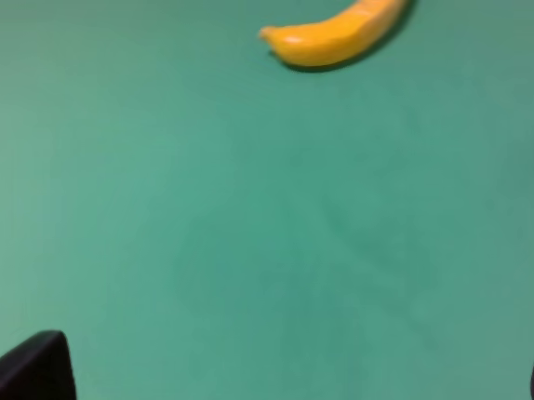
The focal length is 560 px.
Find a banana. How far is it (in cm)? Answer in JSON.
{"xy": [332, 41], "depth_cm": 48.4}
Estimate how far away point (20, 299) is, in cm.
39.8
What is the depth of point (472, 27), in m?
0.527
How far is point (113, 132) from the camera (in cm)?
47.8
